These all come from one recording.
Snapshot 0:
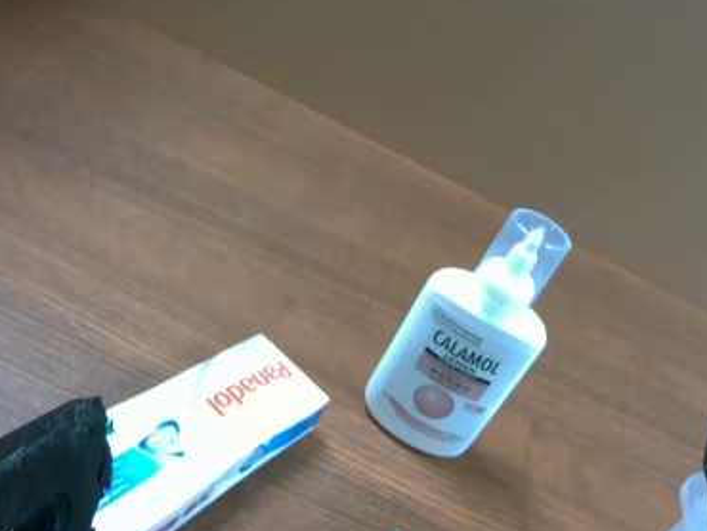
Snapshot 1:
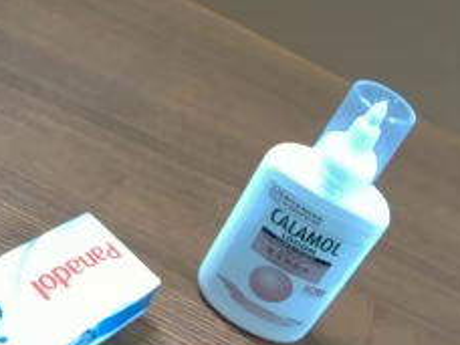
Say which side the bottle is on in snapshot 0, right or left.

Right.

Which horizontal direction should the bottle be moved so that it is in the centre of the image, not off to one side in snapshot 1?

Left.

